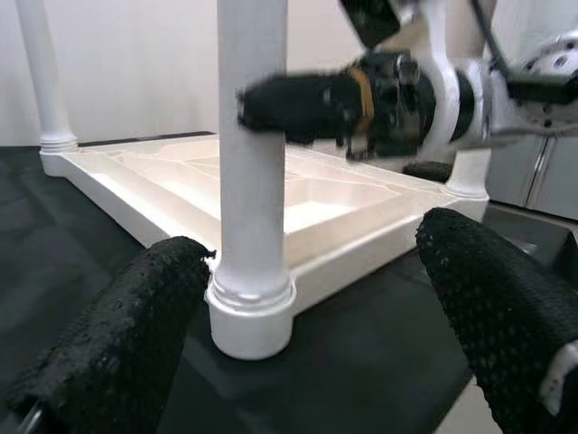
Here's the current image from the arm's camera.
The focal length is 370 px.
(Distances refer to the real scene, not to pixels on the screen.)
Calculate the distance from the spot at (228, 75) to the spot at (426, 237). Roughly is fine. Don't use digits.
twelve centimetres

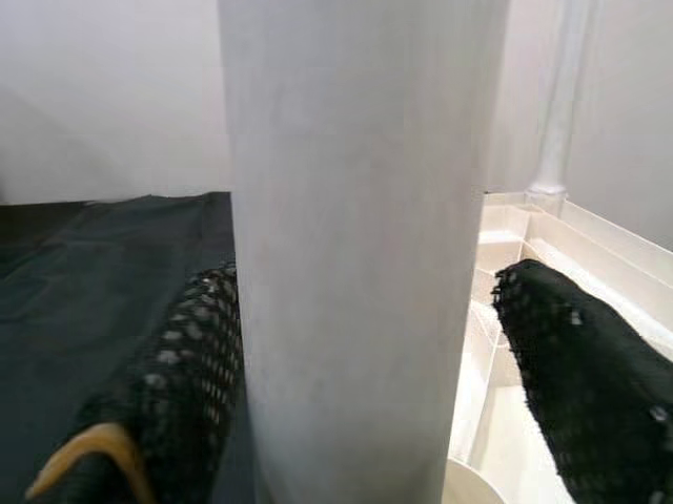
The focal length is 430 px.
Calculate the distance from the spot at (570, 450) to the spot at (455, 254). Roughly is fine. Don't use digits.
four centimetres

